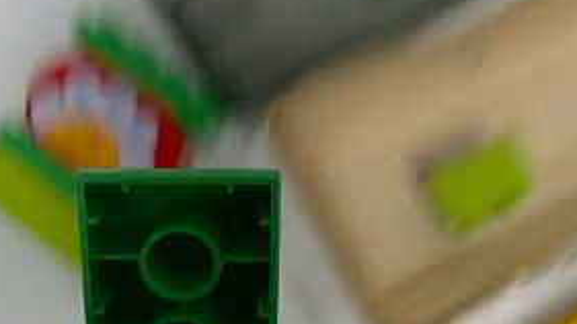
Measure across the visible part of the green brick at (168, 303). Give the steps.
Actual size: about 3.3 cm
Edges: (87, 303), (276, 303)
Apparent size = 276 - 87 = 189 px
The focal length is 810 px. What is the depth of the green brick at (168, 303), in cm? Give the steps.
Depth = focal length * actual size / apparent size = 810 * 3.3 / 189 = 14.1 cm
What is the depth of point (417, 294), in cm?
30.9
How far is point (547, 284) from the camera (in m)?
0.305
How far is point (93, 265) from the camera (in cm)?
14.1
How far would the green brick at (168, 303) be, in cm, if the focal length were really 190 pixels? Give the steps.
Depth = focal length * actual size / apparent size = 190 * 3.3 / 189 = 3.3 cm
